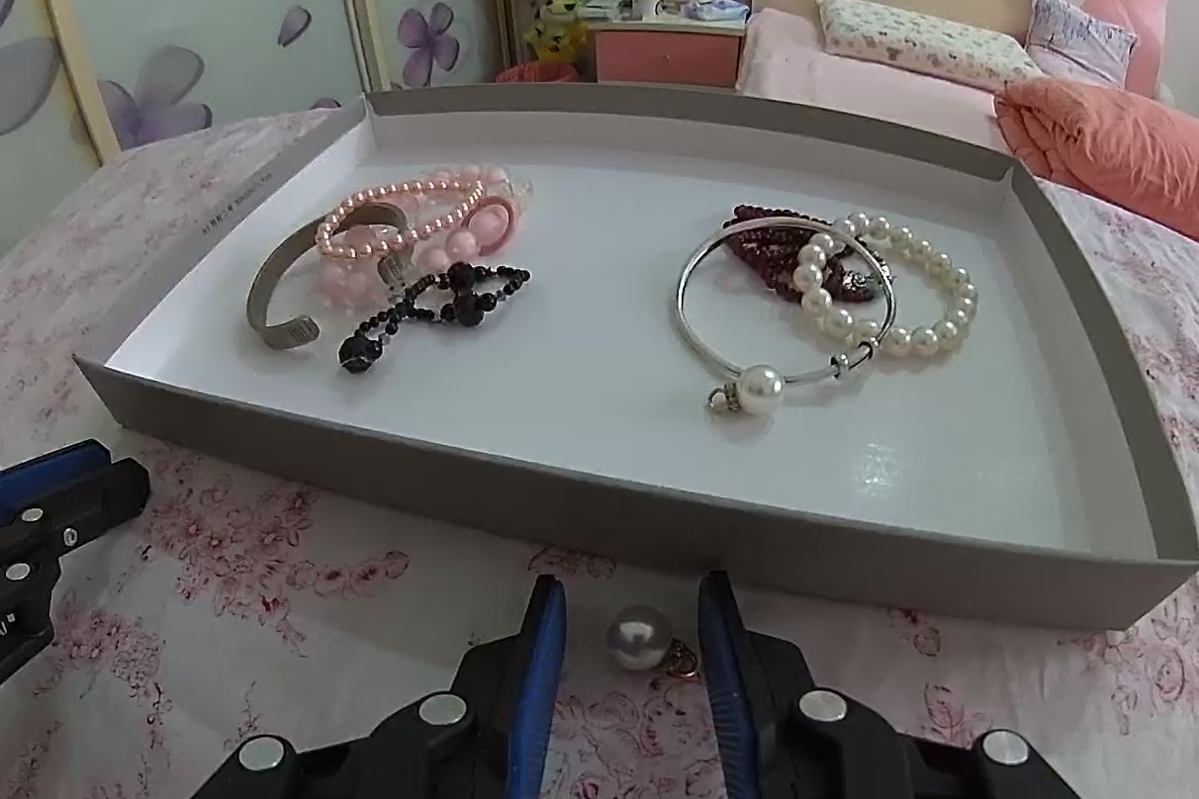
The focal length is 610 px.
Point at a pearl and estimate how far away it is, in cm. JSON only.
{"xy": [642, 634], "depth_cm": 11.6}
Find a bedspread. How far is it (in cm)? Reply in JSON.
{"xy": [356, 629], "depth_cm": 12.4}
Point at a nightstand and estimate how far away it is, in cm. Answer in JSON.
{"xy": [670, 49], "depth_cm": 154.8}
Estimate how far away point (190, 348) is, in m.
0.19
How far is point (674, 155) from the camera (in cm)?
25.1
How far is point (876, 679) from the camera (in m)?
0.12
